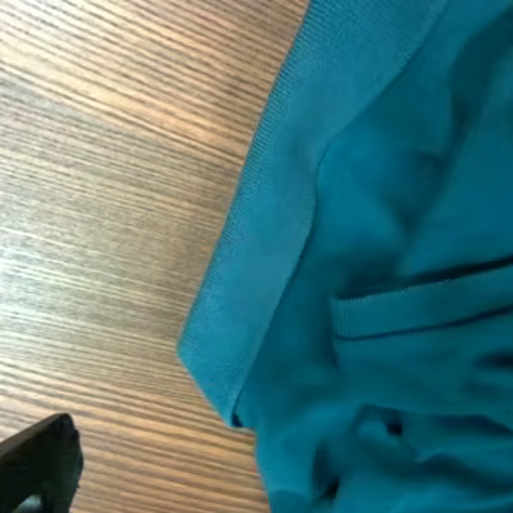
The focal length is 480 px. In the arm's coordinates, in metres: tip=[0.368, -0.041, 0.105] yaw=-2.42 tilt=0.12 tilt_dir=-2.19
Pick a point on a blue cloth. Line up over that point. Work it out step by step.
Blue cloth: pixel (501, 261)
Where the gripper would land: (284, 241)
Gap right in the picture ≈ 0.091 m
Gap up in the picture ≈ -0.011 m
Picture right, in the arm's axes = (cos(yaw), sin(yaw)) = (cos(-2.42), sin(-2.42)) = (-0.751, -0.661)
Picture up, in the arm's axes = (-sin(yaw), cos(yaw)) = (0.661, -0.751)
Move = gap right · picture right + gap up · picture up = 0.091 · (-0.751, -0.661) + (-0.011) · (0.661, -0.751) = (-0.076, -0.052) m
New position = tip + move = (0.368, -0.041) + (-0.076, -0.052) = (0.292, -0.093) m
Distance to move = √((-0.076)² + (-0.052)²) = 0.092 m
Lined up to begin with (within 0.02 m)? 0.092 ≥ 0.02, so no
